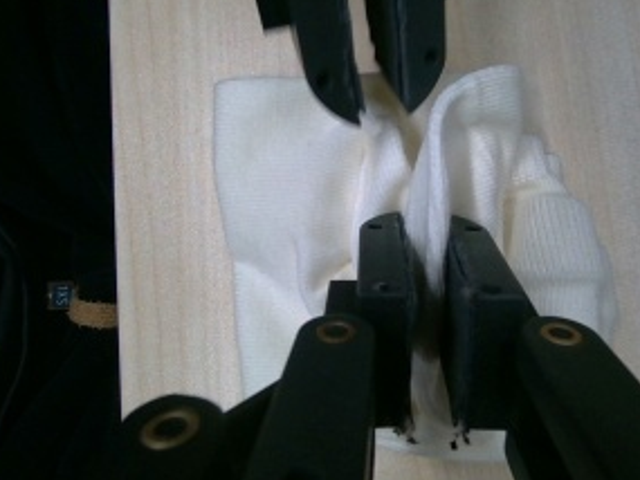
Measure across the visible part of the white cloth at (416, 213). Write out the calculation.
Physical size ≈ 7.4 cm
Edges: (228, 238), (567, 194)
Apparent size = √((567 - 228)² + (238 - 194)²) = 342 px
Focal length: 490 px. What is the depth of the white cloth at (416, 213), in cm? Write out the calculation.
Distance from the camera = focal length · physical size / apparent size = 490 · 7.4 / 342 = 10.6 cm
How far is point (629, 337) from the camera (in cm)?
11.9
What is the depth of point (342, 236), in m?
0.10
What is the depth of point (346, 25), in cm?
8.1
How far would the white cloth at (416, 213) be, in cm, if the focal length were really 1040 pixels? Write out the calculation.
Distance from the camera = focal length · physical size / apparent size = 1040 · 7.4 / 342 = 22.5 cm
